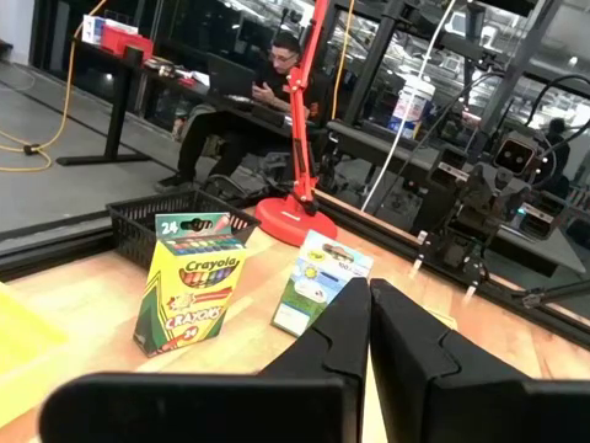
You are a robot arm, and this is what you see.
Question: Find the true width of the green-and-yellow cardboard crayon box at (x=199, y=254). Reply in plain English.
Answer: Something like 2.9 inches.

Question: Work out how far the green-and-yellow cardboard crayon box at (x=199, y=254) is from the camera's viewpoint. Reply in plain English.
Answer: It's 12.1 inches away.

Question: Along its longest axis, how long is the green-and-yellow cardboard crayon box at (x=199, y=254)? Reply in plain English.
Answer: I'd guess 4.5 inches.

